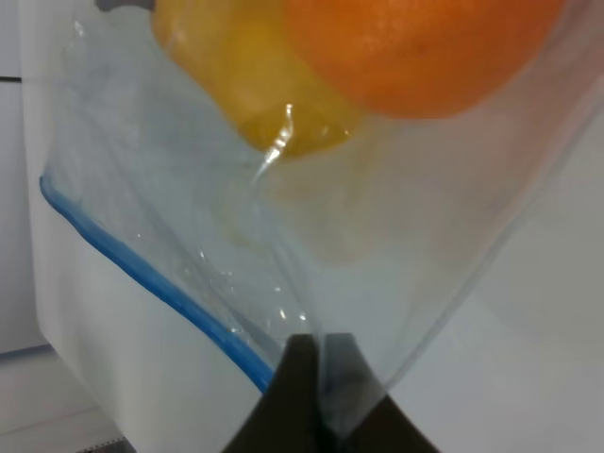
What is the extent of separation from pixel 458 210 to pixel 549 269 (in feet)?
0.125

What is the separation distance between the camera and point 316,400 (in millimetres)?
92

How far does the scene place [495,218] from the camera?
0.640 ft

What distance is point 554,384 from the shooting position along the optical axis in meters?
0.184

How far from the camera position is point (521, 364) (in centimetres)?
19.4

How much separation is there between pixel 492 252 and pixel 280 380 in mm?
129

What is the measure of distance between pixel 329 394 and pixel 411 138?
14.2cm

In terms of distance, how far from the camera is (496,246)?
20.0 centimetres

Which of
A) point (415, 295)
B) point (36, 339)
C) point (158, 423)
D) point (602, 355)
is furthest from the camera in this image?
point (36, 339)

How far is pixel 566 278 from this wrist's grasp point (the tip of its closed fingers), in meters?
0.098

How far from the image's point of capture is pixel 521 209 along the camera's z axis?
0.187 m

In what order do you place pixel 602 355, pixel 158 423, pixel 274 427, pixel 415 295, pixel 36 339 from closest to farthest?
1. pixel 274 427
2. pixel 602 355
3. pixel 415 295
4. pixel 158 423
5. pixel 36 339

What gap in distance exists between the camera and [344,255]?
10.44 inches

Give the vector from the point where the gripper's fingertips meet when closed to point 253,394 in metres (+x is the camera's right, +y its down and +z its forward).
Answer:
(-0.033, 0.068, 0.222)

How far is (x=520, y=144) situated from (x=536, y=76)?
2.1 centimetres

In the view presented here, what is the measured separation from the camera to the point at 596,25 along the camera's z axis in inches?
6.38

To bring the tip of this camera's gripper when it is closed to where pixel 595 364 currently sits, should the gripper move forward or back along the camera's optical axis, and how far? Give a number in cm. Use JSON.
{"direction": "forward", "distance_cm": 5.3}

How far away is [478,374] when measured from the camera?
0.210m

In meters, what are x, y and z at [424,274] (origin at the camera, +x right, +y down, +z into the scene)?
(0.050, 0.018, 0.231)

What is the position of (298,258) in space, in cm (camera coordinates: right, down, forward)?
(-0.1, 1.4, 29.0)

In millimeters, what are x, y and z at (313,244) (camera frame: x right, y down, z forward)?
(7, 7, 280)

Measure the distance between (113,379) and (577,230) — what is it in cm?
45.7

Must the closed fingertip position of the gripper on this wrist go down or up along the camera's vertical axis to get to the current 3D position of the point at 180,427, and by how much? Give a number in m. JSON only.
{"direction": "down", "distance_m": 0.115}

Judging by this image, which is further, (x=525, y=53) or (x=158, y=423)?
(x=158, y=423)

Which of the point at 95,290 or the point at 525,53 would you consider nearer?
the point at 525,53

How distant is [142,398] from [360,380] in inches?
16.72
